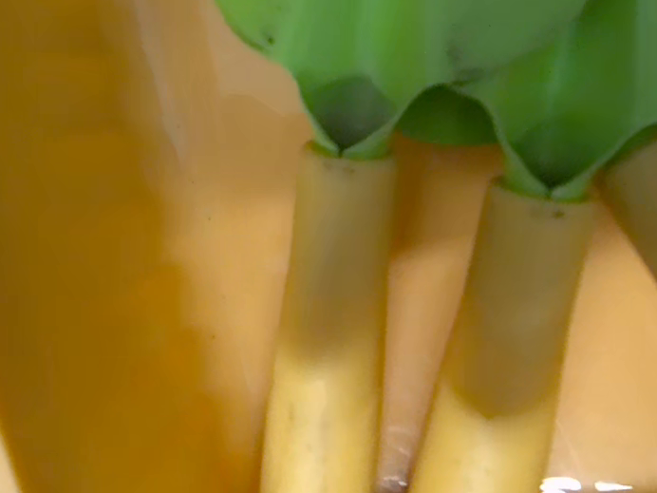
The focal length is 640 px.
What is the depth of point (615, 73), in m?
0.095
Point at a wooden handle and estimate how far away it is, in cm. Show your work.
Pixel: (322, 429)
Opposite edges: (270, 388), (381, 400)
Size in the image = √((381 − 270)² + (400 − 388)²) = 112 px
Real size ≈ 2.1 cm
Depth = focal length × real size ÷ size in the image = 640 × 2.1 ÷ 112 = 12.0 cm
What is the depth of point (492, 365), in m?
0.108
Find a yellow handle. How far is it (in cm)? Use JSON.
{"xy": [480, 464], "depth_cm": 11.2}
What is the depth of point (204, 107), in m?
0.142
